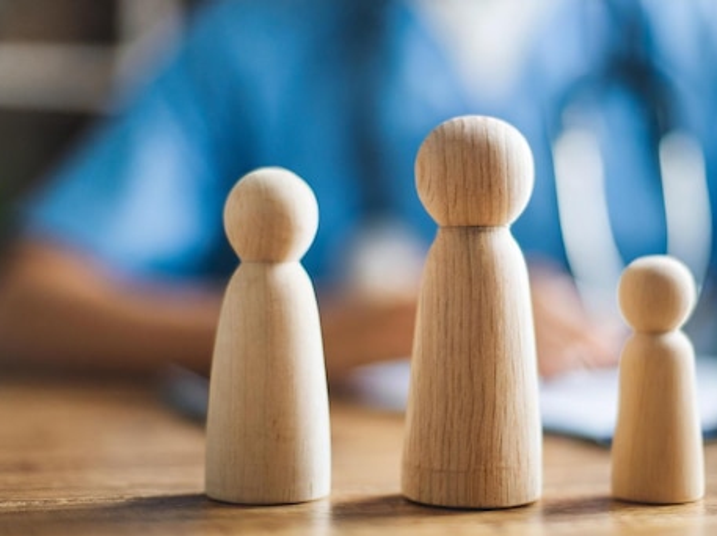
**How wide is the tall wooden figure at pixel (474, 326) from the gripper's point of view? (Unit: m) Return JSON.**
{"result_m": 0.027}

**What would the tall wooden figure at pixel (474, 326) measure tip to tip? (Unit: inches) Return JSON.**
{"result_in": 3.5}

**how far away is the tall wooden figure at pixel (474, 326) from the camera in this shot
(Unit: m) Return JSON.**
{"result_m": 0.377}

